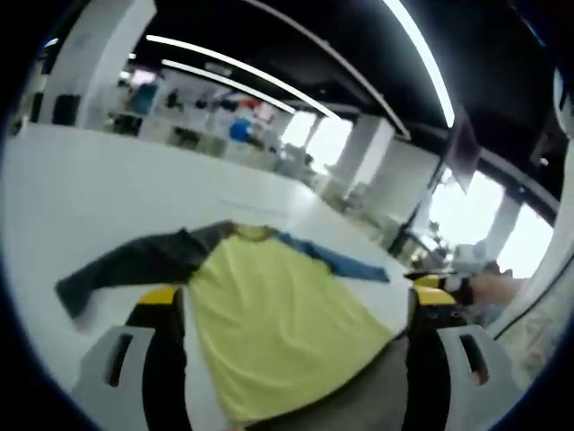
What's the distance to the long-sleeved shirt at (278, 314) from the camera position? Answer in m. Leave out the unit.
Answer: 0.291
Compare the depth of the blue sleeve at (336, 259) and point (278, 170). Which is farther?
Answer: point (278, 170)
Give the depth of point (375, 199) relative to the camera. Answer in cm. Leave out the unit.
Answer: 505.2
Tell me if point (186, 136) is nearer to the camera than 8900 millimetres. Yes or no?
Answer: yes
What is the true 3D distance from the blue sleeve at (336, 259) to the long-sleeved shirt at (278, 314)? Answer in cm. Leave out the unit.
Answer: 33.1
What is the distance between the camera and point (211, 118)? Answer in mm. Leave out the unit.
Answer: 2094
